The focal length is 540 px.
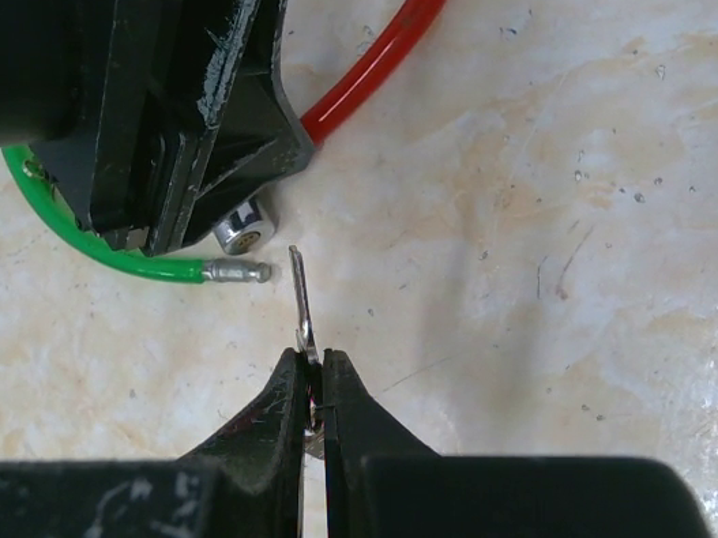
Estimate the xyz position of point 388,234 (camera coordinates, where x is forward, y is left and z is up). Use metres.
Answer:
(0.219, -0.012, 0.014)

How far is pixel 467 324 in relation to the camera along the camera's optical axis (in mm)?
204

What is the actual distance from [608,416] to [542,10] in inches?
5.81

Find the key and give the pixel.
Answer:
(300, 296)

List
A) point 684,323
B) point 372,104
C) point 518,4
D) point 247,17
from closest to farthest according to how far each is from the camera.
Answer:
point 247,17 < point 684,323 < point 518,4 < point 372,104

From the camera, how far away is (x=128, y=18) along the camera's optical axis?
0.107 m

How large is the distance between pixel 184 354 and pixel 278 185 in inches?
3.72

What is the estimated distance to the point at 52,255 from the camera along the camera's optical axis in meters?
0.297

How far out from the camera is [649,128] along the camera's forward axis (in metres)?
0.185

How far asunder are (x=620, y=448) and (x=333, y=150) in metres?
0.158

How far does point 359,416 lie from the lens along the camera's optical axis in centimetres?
9.4

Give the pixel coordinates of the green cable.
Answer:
(165, 270)

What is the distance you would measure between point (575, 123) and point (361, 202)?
8.5cm

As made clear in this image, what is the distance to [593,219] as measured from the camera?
0.190 metres

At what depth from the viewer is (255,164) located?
0.191 meters

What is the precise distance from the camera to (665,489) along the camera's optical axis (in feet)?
0.112

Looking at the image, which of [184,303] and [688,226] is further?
[184,303]

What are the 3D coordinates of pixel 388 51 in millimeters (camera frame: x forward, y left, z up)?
(214, -12, 86)

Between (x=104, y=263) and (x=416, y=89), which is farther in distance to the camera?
(x=104, y=263)
